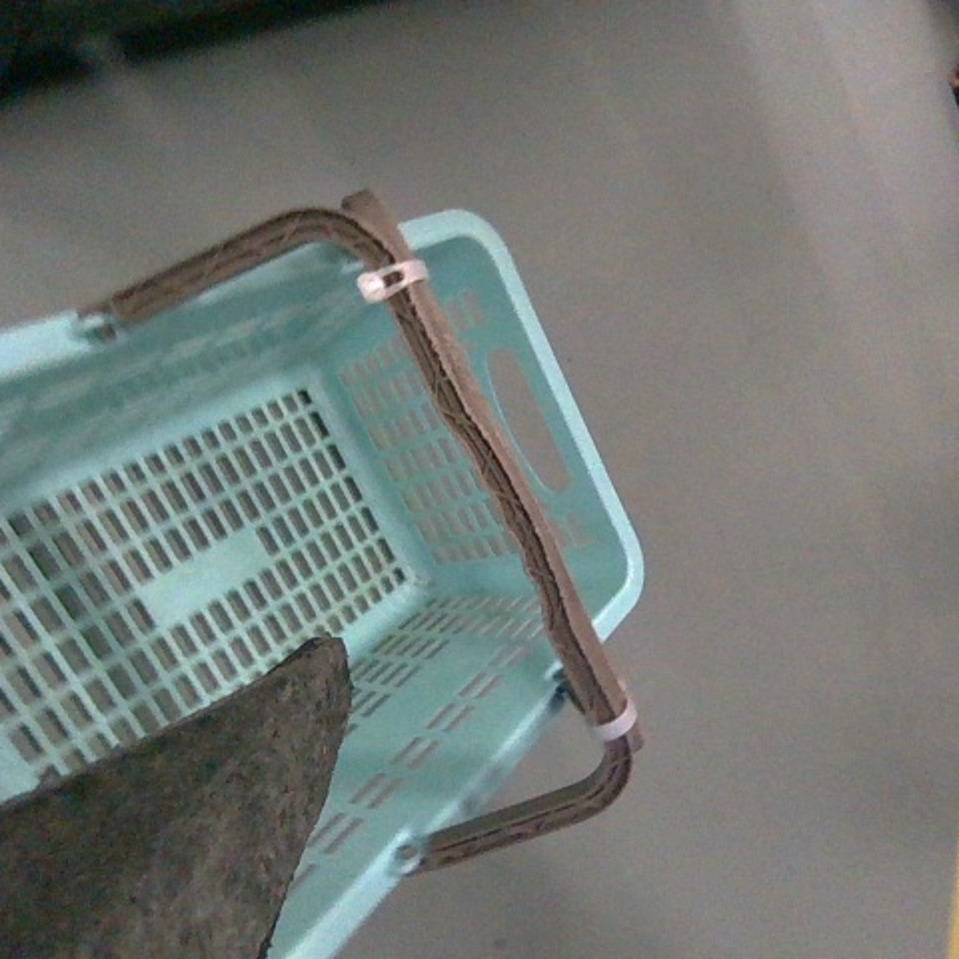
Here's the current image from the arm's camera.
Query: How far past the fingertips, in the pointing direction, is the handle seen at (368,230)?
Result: 0.24m or so.
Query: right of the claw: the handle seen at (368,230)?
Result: no
